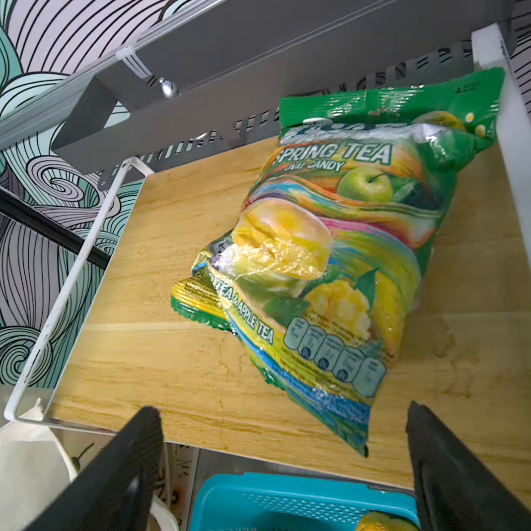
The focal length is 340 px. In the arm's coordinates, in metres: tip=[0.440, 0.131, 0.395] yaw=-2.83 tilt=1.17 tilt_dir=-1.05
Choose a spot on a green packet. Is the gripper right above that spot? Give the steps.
Green packet: at (308, 281)
Spot straight below the gripper: (337, 449)
Offset right in the picture: about 0.006 m, after correcting for the viewing angle (in raw pixels, the point is left of the landing spot)
Offset up in the picture: about 0.051 m
Picture right, in the arm's axes = (cos(yaw), sin(yaw)) = (cos(-2.83), sin(-2.83)) = (-0.952, -0.307)
Picture up, in the arm's axes = (-sin(yaw), cos(yaw)) = (0.307, -0.952)
Move = offset right * picture right + offset up * picture up = 0.006 * (-0.952, -0.307) + 0.051 * (0.307, -0.952) = (0.010, -0.050) m
Goal = tip + move = (0.440, 0.131) + (0.010, -0.050) = (0.450, 0.081) m
Distance to move = sqrt(0.010^2 + (-0.050)^2) = 0.051 m
Lined up (within 0.02 m)? 0.051 >= 0.02, so no
